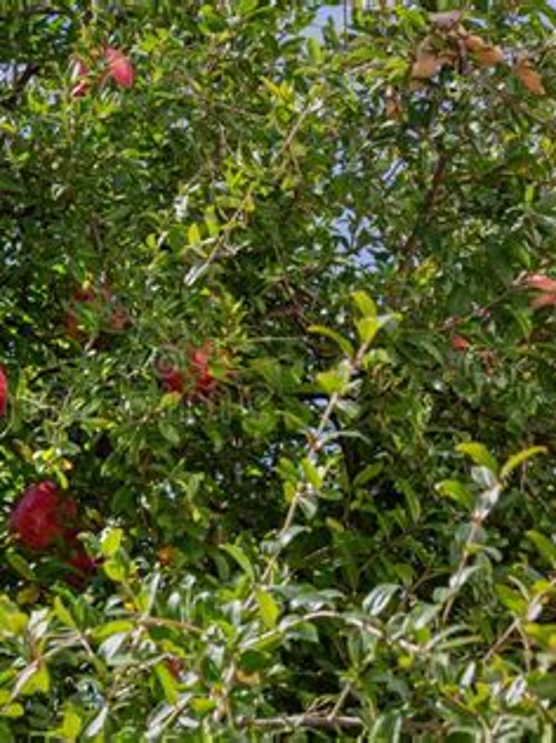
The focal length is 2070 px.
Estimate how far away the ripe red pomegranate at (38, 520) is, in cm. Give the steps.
Opposite edges: (42, 480), (42, 551)
Real span ~ 10.0 cm
Span in pixels = 551 - 480 = 71 px
Depth = focal length * real span / span in pixels = 2070 * 10.0 / 71 = 291.5 cm
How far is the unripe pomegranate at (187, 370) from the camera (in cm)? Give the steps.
Opposite edges: (156, 368), (212, 368)
Real span ~ 7.9 cm
Span in pixels = 212 - 156 = 56 px
Depth = focal length * real span / span in pixels = 2070 * 7.9 / 56 = 292.0 cm
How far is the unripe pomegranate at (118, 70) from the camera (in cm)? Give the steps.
Opposite edges: (117, 49), (123, 87)
Real span ~ 6.0 cm
Span in pixels = sqrt((123 - 117)**2 + (87 - 49)**2) = 38 px
Depth = focal length * real span / span in pixels = 2070 * 6.0 / 38 = 326.8 cm
